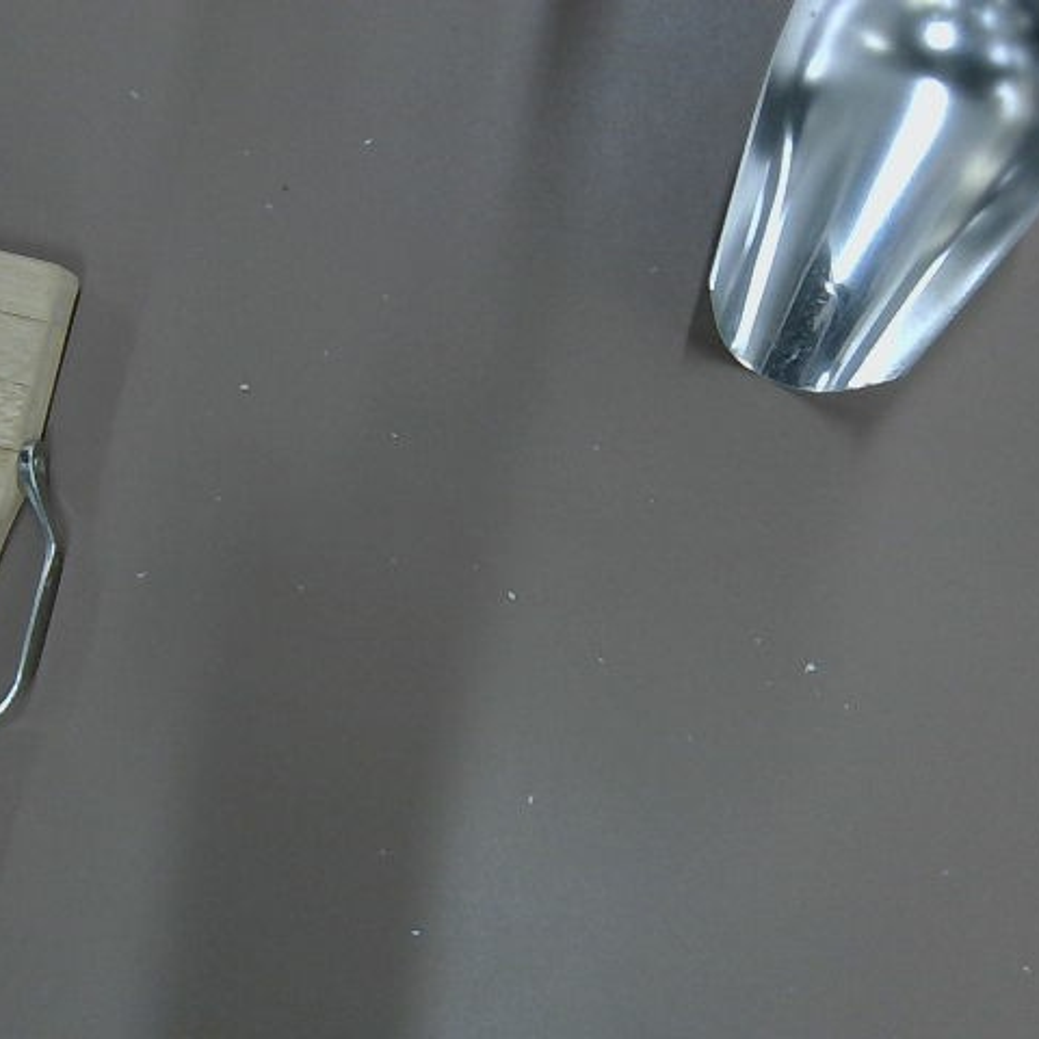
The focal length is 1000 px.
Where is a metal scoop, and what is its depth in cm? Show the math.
Position in the image: (918, 124)
Endpoints: (749, 133), (1033, 220)
Size in the image = √((1033 - 749)² + (220 - 133)²) = 297 px
Actual size ≈ 9.3 cm
Distance = focal length · actual size / size in the image = 1000 · 9.3 / 297 = 31.3 cm
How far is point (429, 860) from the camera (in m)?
0.34
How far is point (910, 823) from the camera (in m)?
0.33
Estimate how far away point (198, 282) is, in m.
0.35
